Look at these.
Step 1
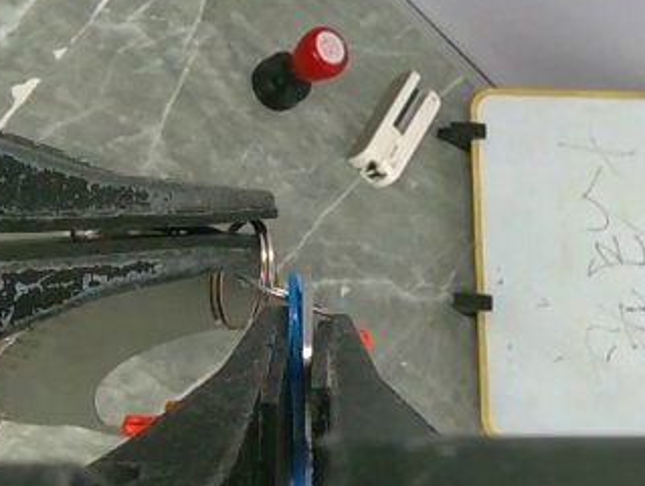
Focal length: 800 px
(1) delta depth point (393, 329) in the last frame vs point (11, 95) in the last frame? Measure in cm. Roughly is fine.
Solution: Approximately 13 cm.
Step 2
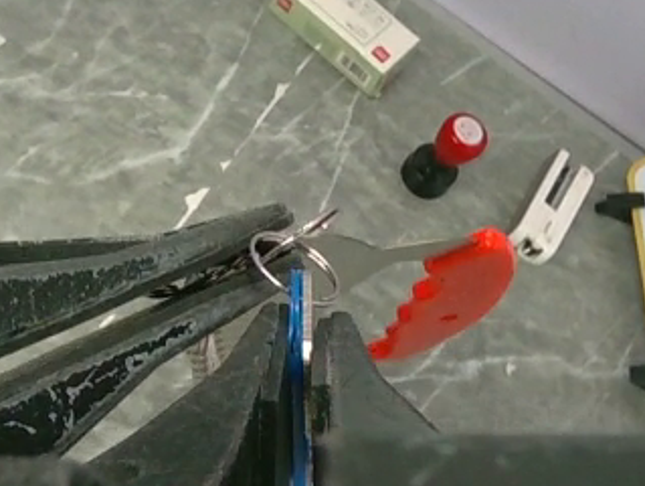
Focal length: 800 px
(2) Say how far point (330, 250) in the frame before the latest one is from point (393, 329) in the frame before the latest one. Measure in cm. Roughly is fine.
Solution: Approximately 8 cm.
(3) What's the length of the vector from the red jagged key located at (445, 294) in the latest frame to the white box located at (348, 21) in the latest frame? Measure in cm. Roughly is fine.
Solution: About 43 cm, straight-line.
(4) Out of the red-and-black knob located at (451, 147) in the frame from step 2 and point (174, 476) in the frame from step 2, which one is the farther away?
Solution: It would be the red-and-black knob located at (451, 147) in the frame from step 2.
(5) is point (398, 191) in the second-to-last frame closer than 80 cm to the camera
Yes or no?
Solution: yes
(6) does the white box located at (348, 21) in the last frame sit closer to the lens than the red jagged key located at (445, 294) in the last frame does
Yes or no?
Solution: no
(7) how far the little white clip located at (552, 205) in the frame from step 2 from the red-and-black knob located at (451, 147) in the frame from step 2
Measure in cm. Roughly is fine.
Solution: approx 12 cm
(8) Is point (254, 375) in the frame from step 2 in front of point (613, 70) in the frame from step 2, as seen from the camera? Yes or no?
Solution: yes
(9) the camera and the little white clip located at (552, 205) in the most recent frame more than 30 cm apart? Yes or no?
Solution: yes
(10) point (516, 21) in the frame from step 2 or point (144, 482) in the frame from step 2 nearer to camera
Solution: Point (144, 482) in the frame from step 2, I think.
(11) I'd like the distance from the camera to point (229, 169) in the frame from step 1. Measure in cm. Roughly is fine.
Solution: I'd say 56 cm.
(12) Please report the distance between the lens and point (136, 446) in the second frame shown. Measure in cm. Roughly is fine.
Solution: Approximately 9 cm.
